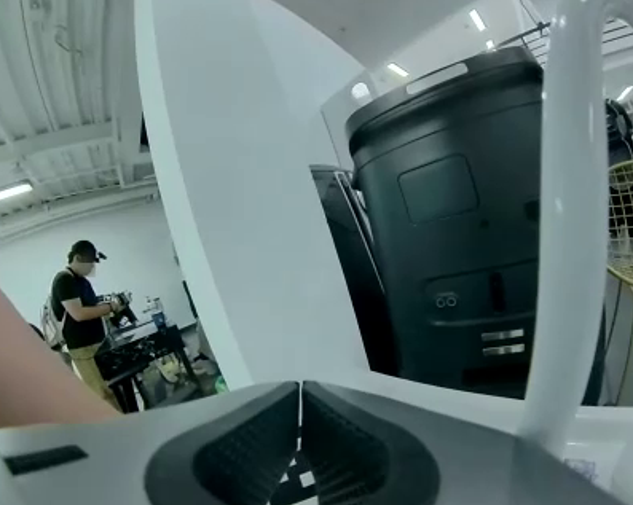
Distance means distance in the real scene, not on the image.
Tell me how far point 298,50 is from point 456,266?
7.857ft

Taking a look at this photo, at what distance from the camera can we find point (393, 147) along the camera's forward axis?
20.82 inches

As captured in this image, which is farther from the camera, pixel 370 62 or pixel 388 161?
pixel 370 62

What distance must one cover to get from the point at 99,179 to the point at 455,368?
3.878 metres

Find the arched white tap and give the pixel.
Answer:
(570, 182)

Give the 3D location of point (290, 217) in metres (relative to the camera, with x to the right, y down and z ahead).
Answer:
(-0.043, -0.059, 0.402)

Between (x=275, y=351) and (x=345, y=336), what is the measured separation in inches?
6.10

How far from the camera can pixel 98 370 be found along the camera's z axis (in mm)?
878

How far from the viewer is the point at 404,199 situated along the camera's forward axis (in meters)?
0.542

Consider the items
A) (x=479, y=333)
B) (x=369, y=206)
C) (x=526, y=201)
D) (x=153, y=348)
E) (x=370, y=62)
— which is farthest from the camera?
(x=370, y=62)

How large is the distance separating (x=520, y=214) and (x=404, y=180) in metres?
0.260

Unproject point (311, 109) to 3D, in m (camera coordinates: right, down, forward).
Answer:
(-0.032, -1.183, 1.839)

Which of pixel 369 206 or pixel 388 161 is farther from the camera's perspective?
pixel 369 206

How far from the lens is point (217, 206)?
1.055 feet

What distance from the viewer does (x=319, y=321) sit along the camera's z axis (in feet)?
1.338

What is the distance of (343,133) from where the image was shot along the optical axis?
1.891m

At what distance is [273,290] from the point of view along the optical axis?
0.358 metres

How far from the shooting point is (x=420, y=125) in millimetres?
479
